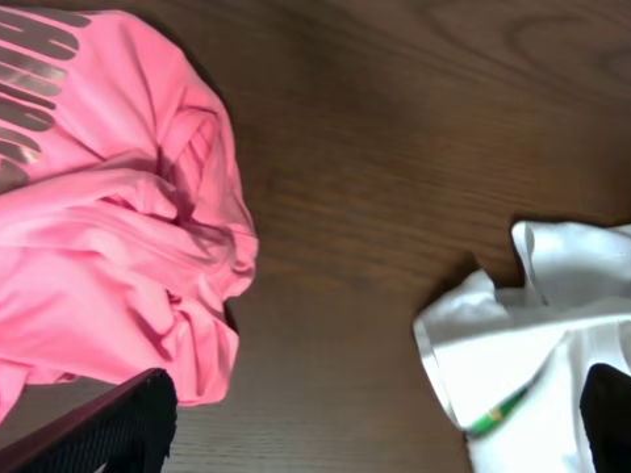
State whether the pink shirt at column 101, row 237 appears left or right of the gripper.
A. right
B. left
B
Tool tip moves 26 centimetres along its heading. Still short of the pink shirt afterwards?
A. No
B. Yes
A
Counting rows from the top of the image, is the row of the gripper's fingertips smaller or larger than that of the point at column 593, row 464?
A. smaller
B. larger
A
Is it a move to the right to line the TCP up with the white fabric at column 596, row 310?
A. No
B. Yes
B
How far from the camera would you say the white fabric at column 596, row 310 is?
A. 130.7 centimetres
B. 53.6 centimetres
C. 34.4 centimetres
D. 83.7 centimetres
C
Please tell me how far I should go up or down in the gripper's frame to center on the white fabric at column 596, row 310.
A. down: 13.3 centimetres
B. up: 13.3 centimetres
A
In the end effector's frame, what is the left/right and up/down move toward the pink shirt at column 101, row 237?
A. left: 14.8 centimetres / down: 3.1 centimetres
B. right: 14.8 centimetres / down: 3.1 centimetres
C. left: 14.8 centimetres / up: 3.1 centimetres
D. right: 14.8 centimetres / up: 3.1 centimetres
A
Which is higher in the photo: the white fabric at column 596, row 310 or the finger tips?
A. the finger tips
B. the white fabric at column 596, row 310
B
